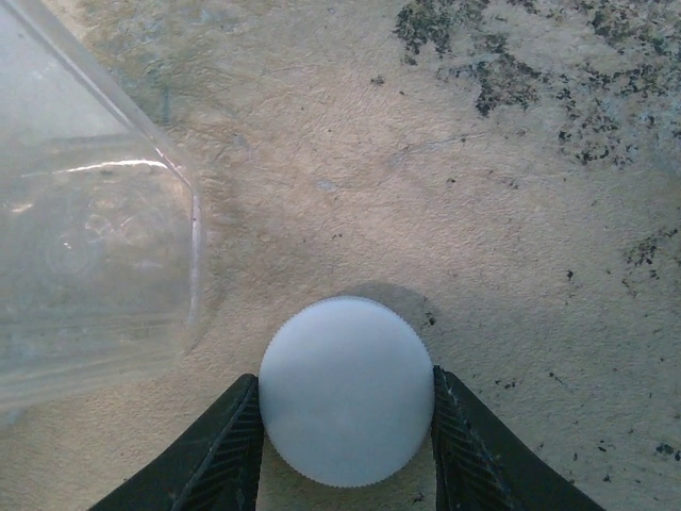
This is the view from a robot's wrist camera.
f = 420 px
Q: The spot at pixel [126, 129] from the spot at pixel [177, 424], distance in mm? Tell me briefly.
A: Roughly 78 mm in a straight line.
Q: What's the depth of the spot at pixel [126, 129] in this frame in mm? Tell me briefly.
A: It's 113 mm away.
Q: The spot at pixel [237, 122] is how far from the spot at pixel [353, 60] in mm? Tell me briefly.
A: About 36 mm, straight-line.
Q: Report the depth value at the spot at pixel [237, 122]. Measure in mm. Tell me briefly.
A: Estimated at 112 mm.
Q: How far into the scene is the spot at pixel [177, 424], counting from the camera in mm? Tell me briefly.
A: I'd say 99 mm.
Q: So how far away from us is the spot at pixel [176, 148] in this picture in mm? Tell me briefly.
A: 111 mm from the camera.
